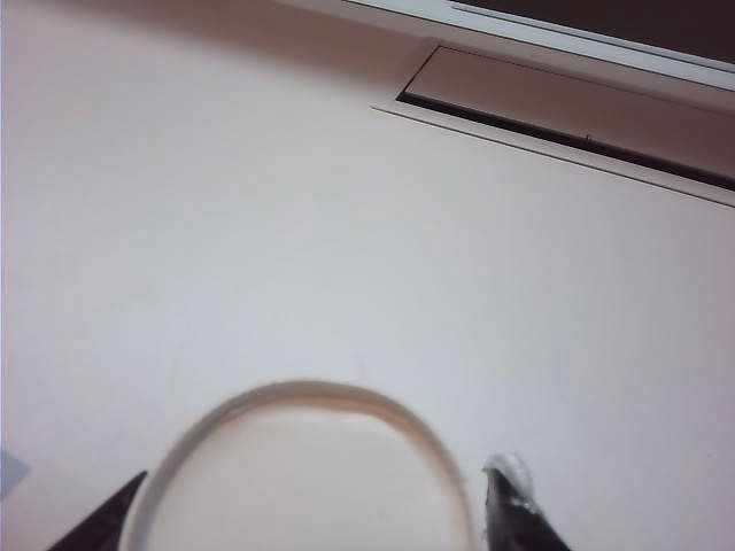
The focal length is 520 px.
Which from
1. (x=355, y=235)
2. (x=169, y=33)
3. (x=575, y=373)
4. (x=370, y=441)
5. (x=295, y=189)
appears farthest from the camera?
(x=169, y=33)

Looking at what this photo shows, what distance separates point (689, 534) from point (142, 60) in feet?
1.27

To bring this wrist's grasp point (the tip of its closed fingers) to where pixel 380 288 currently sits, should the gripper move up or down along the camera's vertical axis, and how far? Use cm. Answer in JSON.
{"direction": "up", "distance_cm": 3.1}

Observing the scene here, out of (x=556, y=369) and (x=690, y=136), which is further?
(x=690, y=136)

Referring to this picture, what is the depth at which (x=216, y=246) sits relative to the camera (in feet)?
0.78

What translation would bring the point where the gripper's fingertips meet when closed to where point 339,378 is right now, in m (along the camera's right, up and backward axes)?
(-0.004, -0.002, -0.101)

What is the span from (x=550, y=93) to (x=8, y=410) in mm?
352

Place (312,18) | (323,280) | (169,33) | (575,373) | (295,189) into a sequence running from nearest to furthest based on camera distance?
(575,373)
(323,280)
(295,189)
(169,33)
(312,18)

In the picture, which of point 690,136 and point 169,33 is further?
point 169,33

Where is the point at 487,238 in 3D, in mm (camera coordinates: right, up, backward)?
(56, 18, -256)

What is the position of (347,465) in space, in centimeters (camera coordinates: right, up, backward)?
(-0.5, -3.2, -8.8)

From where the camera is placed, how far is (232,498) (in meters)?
0.08

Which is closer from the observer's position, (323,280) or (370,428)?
(370,428)

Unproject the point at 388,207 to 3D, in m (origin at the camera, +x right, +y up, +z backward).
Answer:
(0.007, 0.034, -0.267)

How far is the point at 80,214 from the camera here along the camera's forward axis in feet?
0.81

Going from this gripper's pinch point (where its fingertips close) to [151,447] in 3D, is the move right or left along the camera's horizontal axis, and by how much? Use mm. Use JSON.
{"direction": "left", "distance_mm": 65}

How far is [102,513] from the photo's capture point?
0.08m

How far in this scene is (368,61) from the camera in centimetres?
37.5

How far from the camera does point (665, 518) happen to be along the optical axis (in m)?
0.17

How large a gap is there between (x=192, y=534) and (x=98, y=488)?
0.11m

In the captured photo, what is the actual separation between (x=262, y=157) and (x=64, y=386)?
153 mm

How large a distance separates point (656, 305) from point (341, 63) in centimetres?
25.9

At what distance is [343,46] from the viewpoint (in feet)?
1.27

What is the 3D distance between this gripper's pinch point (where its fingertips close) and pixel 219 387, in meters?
0.11

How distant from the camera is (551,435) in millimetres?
187

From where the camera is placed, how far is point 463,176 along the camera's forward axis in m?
0.29

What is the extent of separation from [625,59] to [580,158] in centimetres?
14.7
